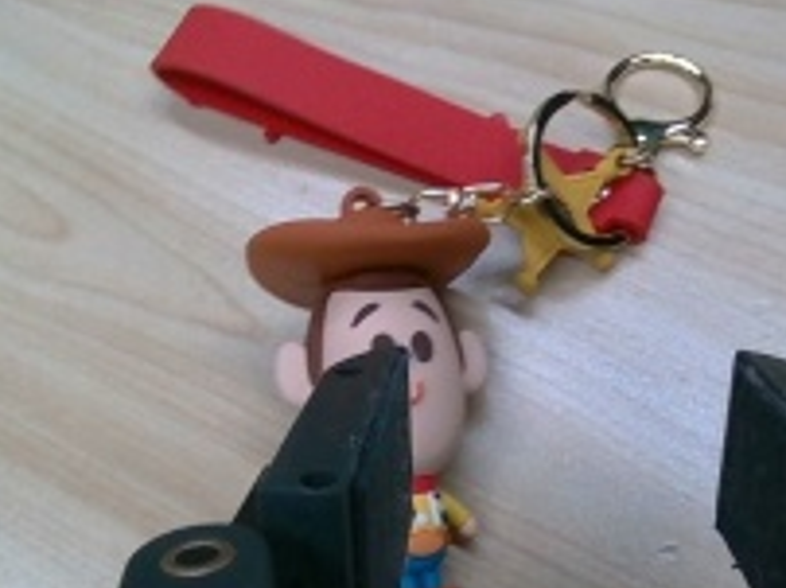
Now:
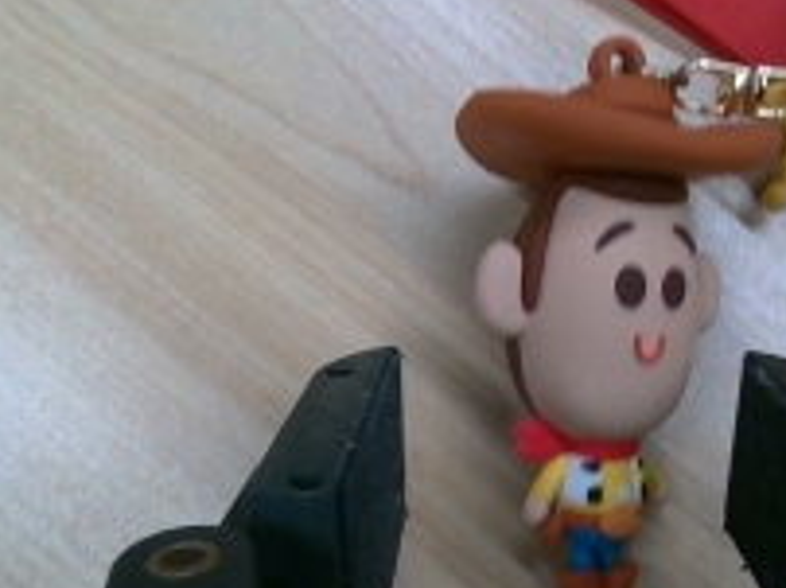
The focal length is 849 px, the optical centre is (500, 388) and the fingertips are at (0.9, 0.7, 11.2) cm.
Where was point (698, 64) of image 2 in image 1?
[422, 194]
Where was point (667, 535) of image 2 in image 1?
[479, 559]
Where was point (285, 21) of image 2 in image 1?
[145, 241]
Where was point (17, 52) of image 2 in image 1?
out of view
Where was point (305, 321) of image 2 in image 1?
[173, 449]
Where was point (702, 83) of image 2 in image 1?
[429, 207]
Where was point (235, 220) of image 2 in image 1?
[115, 385]
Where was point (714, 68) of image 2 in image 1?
[435, 194]
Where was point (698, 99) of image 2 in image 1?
[429, 217]
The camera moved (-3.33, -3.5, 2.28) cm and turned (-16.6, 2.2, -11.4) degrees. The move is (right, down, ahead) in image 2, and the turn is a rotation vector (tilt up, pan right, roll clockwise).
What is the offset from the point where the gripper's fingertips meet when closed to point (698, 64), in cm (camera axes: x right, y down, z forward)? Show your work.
In image 1: (422, 194)
Lens distortion: small
With the camera's turn undone = (422, 194) rotated by (16.6, -2.2, 11.4) degrees = (449, -109)
Shift in x = 449 - 698 = -249 px
Pixels from centre = 449 - 500 = -51 px
Depth = (focal length * move right - pixels from centre * move ahead) / shift = (849 * (-3.33) - (-51) * 2.28) / (-249) = (-2827.17 - (-116.28)) / (-249) = -2710.89 / (-249) = 10.9 cm
Right of the camera = (x - centre x) * depth / focal length = (698 - 500) * 10.9 / 849 = 2.5 cm
Down from the camera = (y - centre y) * depth / focal length = (64 - 388) * 10.9 / 849 = -4.2 cm
From the fingertips = (right, down, depth) - fingertips = (2.5, -4.2, 10.9) - (0.9, 0.7, 11.2) = (1.6, -4.9, -0.3) cm
Is that point where the fingertips would close? no
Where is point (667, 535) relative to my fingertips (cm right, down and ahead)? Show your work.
In image 1: (479, 559)
Lens distortion: small
With the camera's turn undone = (479, 559) rotated by (16.6, -2.2, 11.4) degrees = (438, 302)
Shift in y = 302 - 535 = -233 px
Pixels from centre = 302 - 388 = -86 px
Depth = (focal length * move down - pixels from centre * move ahead) / shift = (849 * (-3.5) - (-86) * 2.28) / (-233) = (-2971.5 - (-196.08)) / (-233) = -2775.42 / (-233) = 11.9 cm
Right of the camera = (x - centre x) * depth / focal length = (667 - 500) * 11.9 / 849 = 2.3 cm
Down from the camera = (y - centre y) * depth / focal length = (535 - 388) * 11.9 / 849 = 2.1 cm
From the fingertips = (right, down, depth) - fingertips = (2.3, 2.1, 11.9) - (0.9, 0.7, 11.2) = (1.4, 1.4, 0.7) cm
Is that point where the fingertips would close? maybe
